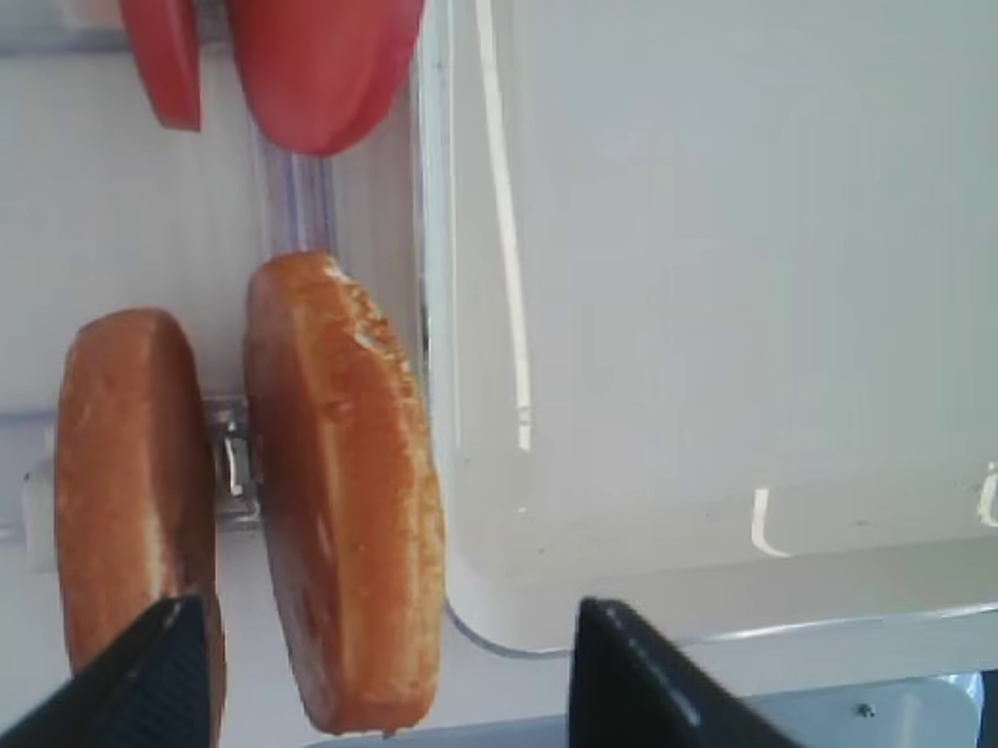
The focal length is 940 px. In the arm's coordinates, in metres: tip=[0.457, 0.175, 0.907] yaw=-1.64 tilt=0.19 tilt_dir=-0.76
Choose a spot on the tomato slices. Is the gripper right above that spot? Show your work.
Tomato slices: pixel (322, 58)
Spot straight below the gripper: (369, 560)
Offset right in the picture ≈ -0.002 m
Offset up in the picture ≈ 0.079 m
Picture right, in the arm's axes = (cos(yaw), sin(yaw)) = (cos(-1.64), sin(-1.64)) = (-0.069, -0.998)
Picture up, in the arm's axes = (-sin(yaw), cos(yaw)) = (0.998, -0.069)
Move = offset right × picture right + offset up × picture up = -0.002 × (-0.069, -0.998) + 0.079 × (0.998, -0.069) = (0.079, -0.003) m
New position = tip + move = (0.457, 0.175) + (0.079, -0.003) = (0.536, 0.172) m
Length of the move = √(0.079² + (-0.003)²) = 0.079 m
Lined up (within 0.02 m)? 0.079 ≥ 0.02, so no
